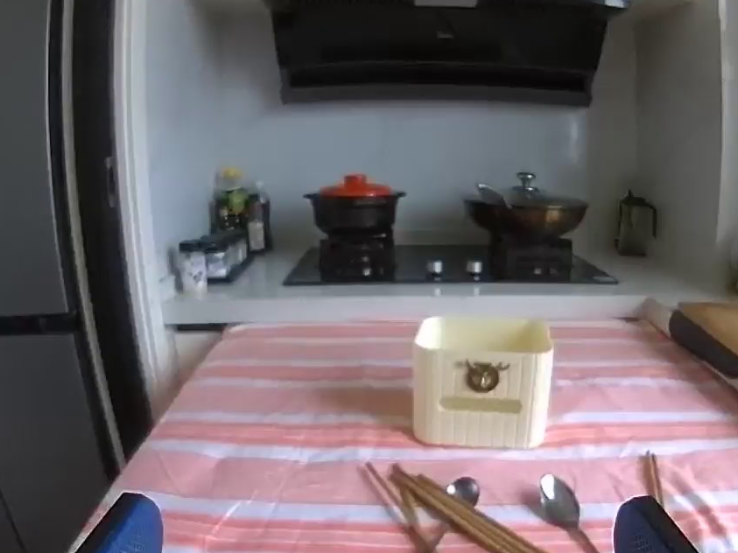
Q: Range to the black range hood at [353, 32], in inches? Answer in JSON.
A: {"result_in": 48.4}
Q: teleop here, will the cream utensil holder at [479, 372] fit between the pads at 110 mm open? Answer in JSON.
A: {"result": false}
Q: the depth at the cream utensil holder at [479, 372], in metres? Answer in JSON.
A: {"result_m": 0.607}
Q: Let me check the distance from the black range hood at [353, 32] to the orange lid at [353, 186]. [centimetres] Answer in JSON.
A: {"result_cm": 42.4}
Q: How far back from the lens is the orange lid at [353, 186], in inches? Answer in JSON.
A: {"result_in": 50.1}
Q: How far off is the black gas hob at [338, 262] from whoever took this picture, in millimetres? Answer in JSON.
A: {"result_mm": 1274}
